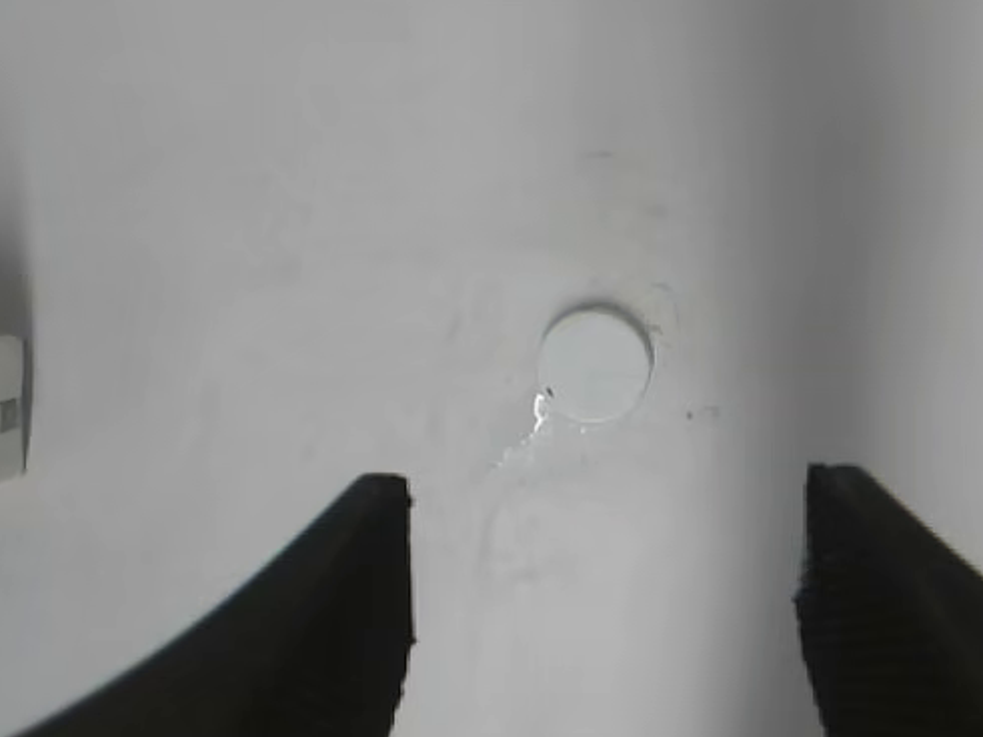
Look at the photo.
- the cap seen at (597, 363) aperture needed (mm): 38
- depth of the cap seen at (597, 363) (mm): 328
